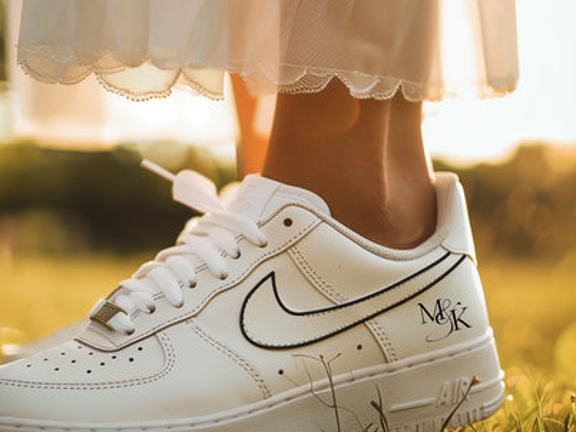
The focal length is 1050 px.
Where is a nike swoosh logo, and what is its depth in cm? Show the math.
Location: (331, 318)
Endpoints: (242, 329), (466, 258)
Span in pixels = √((466 - 242)² + (329 - 258)²) = 235 px
True span ≈ 11.8 cm
Distance = focal length × true span / span in pixels = 1050 × 11.8 / 235 = 52.7 cm
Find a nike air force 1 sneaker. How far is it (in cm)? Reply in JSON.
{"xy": [247, 348], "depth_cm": 52.1}
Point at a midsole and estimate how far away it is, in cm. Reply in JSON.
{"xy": [341, 385], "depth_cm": 52.8}
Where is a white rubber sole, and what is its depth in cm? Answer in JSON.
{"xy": [250, 428], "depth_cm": 50.9}
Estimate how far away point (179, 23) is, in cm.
51.3
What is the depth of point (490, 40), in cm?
55.5
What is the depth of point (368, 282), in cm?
53.3
